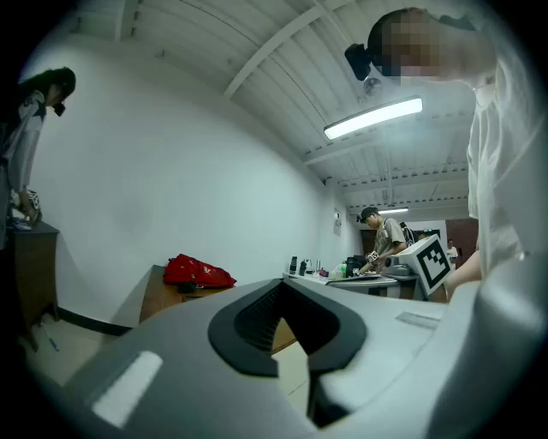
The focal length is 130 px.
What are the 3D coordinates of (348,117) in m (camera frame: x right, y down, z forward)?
(0.788, -1.095, 1.059)

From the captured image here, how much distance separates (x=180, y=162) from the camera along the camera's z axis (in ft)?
3.054

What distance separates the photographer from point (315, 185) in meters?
2.608

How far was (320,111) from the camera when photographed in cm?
142.3

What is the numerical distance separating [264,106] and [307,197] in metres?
1.648

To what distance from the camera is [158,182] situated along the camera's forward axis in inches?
32.11

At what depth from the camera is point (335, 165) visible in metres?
2.469

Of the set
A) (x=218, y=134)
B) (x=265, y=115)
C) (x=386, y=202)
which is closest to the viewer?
(x=218, y=134)

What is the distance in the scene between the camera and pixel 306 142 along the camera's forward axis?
2047 millimetres

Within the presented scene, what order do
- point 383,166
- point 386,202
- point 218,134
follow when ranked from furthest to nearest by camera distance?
point 386,202
point 383,166
point 218,134

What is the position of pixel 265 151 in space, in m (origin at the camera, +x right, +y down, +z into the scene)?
(-0.140, -0.927, 1.642)

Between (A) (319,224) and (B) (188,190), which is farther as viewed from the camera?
(A) (319,224)

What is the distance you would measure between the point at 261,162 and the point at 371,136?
1670 mm

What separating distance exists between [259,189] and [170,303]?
1.369 metres

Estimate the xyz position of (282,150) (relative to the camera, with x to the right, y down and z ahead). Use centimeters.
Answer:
(12.4, -110.7, 193.3)

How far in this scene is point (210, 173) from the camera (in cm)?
112.9

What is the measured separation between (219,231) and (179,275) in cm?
58.4

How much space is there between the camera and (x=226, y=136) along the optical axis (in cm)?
124.3

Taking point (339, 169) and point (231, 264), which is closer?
point (231, 264)

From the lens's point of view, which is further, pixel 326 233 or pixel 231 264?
pixel 326 233

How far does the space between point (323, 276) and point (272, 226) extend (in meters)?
1.012

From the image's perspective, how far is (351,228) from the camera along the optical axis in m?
4.331

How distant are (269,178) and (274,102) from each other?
1079 millimetres
